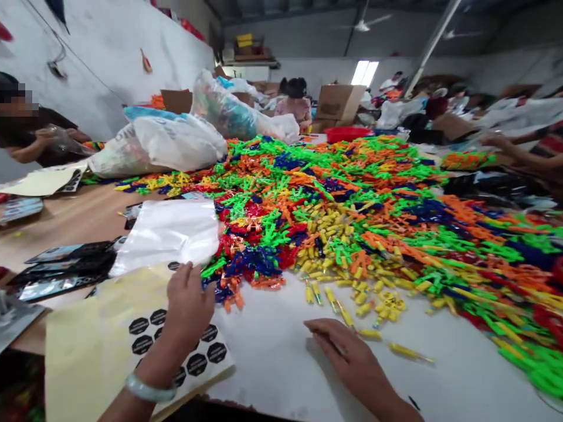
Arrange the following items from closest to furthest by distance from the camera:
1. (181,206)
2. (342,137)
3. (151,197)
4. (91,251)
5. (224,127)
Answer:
(91,251), (181,206), (151,197), (224,127), (342,137)

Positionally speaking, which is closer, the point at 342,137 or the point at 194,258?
the point at 194,258

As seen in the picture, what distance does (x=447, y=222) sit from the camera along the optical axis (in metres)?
0.627

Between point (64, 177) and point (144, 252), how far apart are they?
78.6 cm

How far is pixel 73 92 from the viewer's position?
1646 millimetres

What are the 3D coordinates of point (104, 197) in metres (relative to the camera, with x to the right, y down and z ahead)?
(-0.785, -0.081, 0.703)

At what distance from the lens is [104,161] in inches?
31.52

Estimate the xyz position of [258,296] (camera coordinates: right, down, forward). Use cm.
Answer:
(-5.4, 25.3, 40.8)

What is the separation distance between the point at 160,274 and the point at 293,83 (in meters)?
2.324

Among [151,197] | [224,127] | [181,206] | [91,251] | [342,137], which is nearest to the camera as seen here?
[91,251]

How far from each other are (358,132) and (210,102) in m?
1.342

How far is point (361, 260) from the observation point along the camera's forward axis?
1.613 feet

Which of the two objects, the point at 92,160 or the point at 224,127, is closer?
the point at 92,160

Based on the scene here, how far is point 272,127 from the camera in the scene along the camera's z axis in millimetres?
1465

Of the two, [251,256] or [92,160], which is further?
[92,160]

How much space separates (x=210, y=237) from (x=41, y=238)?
56.5cm

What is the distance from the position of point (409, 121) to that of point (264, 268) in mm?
3881

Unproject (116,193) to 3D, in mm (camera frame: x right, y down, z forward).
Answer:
(-759, -109, 739)

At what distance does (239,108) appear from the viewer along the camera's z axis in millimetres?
1310

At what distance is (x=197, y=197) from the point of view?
2.318 ft

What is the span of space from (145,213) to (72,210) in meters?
0.353

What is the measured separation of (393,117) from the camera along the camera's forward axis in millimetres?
3722

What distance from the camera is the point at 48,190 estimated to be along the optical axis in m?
0.655
